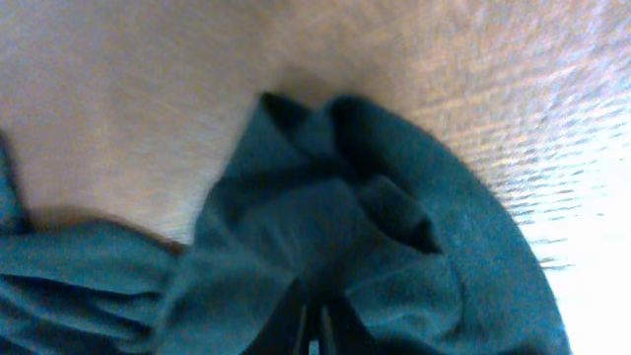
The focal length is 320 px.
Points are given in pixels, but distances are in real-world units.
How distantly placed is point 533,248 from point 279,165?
0.086 metres

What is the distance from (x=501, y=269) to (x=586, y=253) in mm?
23

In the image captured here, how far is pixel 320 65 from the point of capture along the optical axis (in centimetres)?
10.7

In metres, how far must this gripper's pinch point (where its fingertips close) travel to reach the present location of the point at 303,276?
0.020

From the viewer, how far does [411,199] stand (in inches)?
3.94

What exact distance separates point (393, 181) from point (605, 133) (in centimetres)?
5.5

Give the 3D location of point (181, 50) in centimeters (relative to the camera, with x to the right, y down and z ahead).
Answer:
(-5.2, -5.0, 12.7)

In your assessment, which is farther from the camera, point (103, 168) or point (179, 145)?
point (103, 168)

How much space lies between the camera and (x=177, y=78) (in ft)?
0.435

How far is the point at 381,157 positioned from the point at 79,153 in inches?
6.63

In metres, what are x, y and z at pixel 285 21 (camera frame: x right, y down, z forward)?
(-0.009, -0.052, 0.107)

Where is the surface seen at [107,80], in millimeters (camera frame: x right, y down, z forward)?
(-97, -45, 150)

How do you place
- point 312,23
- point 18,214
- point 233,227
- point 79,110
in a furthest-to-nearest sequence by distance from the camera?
point 18,214 → point 79,110 → point 233,227 → point 312,23

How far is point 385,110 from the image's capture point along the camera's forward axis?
0.334 feet

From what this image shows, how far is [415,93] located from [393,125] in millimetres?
12

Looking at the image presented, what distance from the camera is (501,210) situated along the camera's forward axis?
0.095m

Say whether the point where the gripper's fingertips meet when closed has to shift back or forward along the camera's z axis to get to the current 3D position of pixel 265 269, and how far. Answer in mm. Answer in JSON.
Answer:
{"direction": "forward", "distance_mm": 33}

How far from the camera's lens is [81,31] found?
0.482 feet

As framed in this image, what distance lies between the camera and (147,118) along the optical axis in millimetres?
147

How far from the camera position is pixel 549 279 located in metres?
0.098

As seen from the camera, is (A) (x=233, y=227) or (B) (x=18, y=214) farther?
(B) (x=18, y=214)

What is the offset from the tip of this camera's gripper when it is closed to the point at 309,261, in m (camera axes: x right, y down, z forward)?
(-0.001, -0.005, 0.018)

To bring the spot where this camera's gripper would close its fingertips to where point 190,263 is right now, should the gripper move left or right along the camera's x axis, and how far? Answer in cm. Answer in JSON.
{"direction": "left", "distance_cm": 5.8}

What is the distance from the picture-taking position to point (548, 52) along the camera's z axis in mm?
81

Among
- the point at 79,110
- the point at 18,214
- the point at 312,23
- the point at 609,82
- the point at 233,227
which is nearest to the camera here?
the point at 609,82

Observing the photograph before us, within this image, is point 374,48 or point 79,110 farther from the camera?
point 79,110

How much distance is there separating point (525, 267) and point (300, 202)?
73 millimetres
